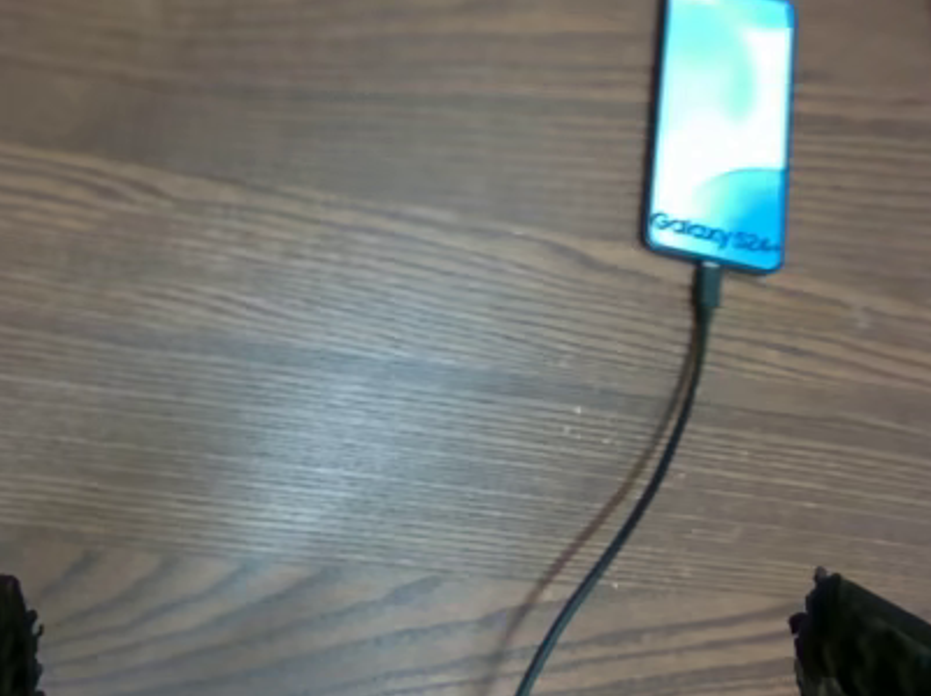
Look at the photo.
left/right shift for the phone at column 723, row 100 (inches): right by 6.6
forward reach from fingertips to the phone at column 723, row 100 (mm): 336
